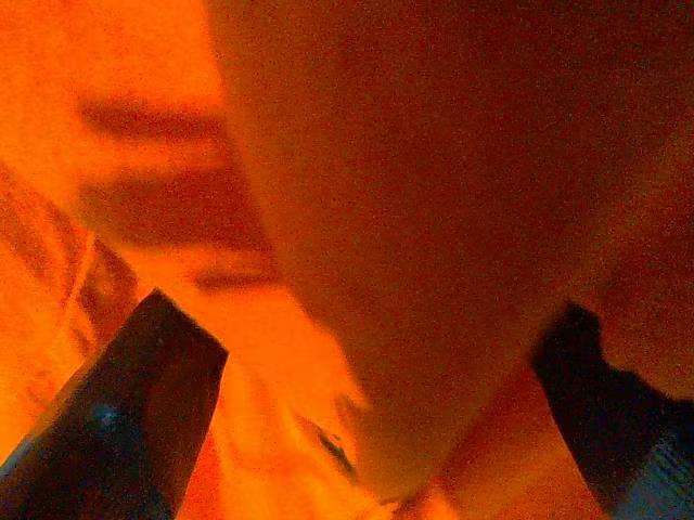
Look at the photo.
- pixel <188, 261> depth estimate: 0.067 m
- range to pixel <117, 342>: 0.066 m
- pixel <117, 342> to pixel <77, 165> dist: 0.026 m
